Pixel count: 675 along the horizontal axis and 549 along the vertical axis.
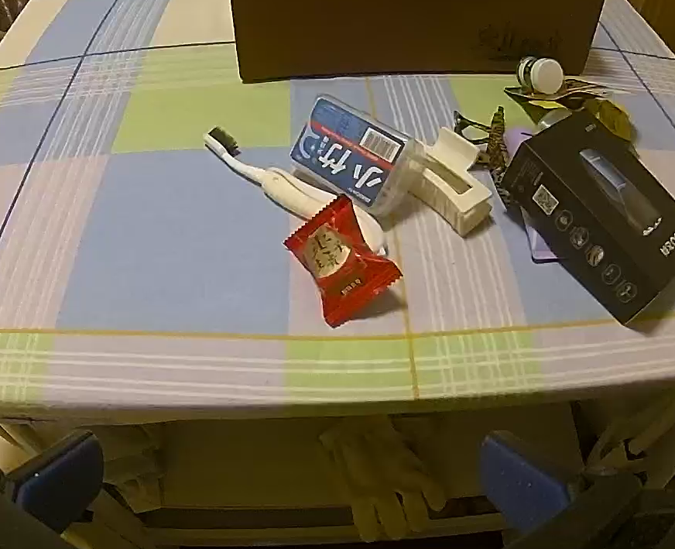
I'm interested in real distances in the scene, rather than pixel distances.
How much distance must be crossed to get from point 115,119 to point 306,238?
21.3 cm

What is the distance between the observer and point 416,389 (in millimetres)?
298

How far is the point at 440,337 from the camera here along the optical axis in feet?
1.041

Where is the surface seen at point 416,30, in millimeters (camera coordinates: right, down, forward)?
(67, -199, 442)

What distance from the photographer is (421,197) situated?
0.378 m

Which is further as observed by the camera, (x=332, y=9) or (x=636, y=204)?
(x=332, y=9)

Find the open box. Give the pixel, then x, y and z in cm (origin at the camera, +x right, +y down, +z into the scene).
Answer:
(412, 5), at (6.1, -21.2, 42.2)

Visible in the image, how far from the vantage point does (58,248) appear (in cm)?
34.7

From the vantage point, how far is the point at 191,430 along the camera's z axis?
65.1 centimetres

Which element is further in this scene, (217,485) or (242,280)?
(217,485)

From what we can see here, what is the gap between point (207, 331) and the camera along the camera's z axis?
1.031ft

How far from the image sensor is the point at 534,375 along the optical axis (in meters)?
0.304

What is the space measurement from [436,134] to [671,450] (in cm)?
40.8

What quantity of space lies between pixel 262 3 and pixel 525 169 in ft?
0.757

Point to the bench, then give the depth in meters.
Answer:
[164,238], 0.356 meters

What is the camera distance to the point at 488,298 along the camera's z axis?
1.096ft

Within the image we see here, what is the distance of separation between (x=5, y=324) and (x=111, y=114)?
0.682ft

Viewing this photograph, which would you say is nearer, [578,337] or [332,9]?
[578,337]

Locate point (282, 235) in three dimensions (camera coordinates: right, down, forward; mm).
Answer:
(-34, -24, 359)
